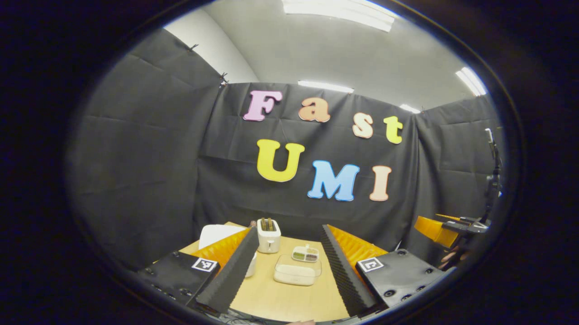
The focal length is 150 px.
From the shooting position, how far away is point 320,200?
0.980 metres

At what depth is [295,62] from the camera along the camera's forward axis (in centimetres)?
209.7

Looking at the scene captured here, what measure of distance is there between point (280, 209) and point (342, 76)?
291.5cm

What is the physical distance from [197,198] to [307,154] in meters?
1.044

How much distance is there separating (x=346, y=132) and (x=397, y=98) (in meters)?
2.720

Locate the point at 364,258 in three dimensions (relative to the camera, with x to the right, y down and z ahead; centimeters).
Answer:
(5.3, 7.5, 7.1)

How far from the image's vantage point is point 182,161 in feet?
2.981

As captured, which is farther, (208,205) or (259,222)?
(208,205)

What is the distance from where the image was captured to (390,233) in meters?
0.711

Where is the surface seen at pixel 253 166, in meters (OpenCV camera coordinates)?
(-0.261, 0.011, 1.045)

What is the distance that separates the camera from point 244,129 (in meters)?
1.083

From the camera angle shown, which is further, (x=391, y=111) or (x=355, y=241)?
(x=391, y=111)

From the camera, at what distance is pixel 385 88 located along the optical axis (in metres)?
2.096

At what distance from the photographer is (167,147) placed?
0.746 metres

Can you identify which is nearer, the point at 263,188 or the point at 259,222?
the point at 259,222

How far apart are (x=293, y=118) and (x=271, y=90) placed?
40.7 centimetres

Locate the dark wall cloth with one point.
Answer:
(149, 158)

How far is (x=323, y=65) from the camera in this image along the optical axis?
6.740 feet
